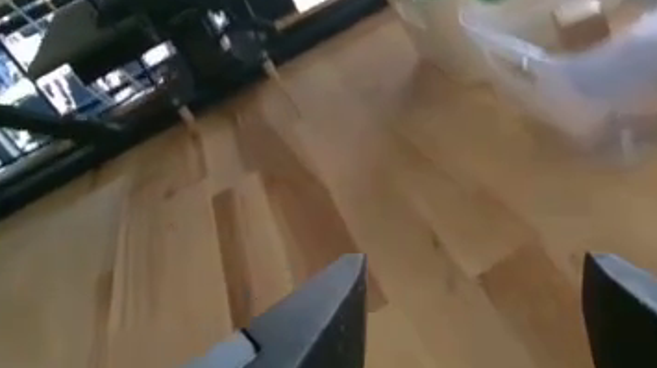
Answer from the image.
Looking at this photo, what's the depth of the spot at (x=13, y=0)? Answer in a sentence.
The distance between the lens and the spot at (x=13, y=0) is 296.7 cm.
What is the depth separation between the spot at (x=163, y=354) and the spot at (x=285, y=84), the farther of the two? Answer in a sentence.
Along the viewing axis, the spot at (x=285, y=84) lies beyond the spot at (x=163, y=354) by 28.2 cm.
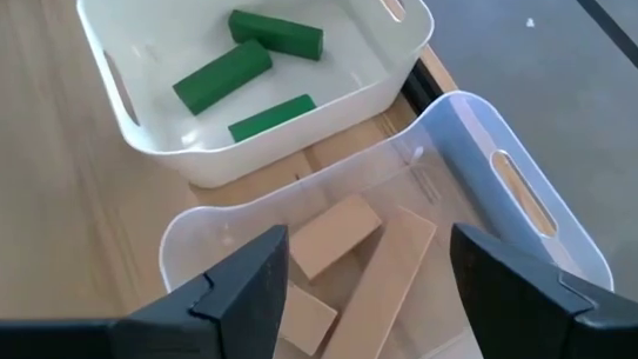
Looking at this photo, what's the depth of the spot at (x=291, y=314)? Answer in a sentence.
The distance between the lens and the spot at (x=291, y=314) is 23.6 cm.
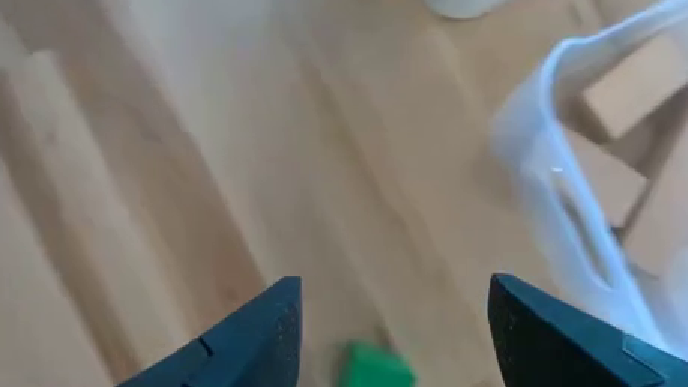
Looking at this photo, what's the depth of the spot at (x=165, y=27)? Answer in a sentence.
The distance between the lens and the spot at (x=165, y=27) is 24.5 cm.
